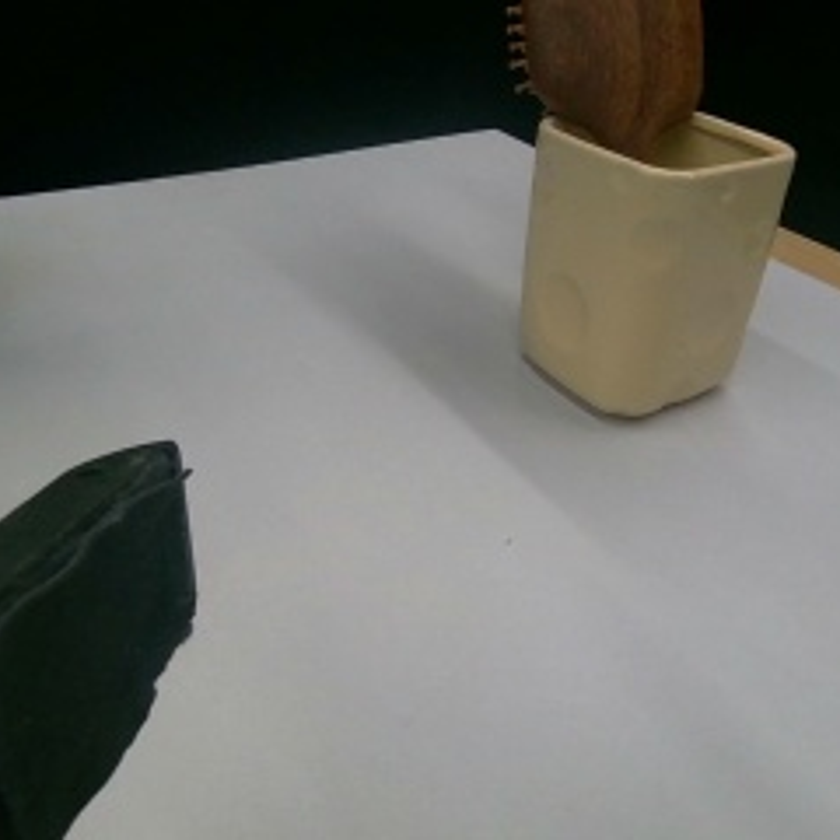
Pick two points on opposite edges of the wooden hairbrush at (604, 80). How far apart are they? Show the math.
True size ≈ 6.7 cm
Edges: (530, 80), (701, 80)
Apparent size = 701 - 530 = 171 px
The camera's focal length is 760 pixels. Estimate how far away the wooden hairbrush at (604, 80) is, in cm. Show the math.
Depth = focal length × true size / apparent size = 760 × 6.7 / 171 = 29.8 cm
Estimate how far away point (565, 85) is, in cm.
29.2
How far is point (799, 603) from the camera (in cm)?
25.2
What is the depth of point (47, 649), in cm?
6.3
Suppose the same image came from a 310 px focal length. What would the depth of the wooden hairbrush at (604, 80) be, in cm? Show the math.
Depth = focal length × true size / apparent size = 310 × 6.7 / 171 = 12.1 cm
